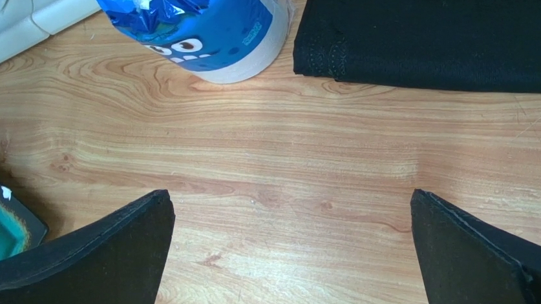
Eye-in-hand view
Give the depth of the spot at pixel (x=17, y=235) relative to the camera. I'd estimate 426 mm.
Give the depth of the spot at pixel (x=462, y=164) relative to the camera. I'd estimate 295 mm.
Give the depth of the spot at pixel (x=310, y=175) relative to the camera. I'd estimate 336 mm.
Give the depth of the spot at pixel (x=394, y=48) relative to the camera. I'd estimate 306 mm.
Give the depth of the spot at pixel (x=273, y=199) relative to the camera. I'd estimate 345 mm.
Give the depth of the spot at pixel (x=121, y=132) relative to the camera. I'd estimate 412 mm.
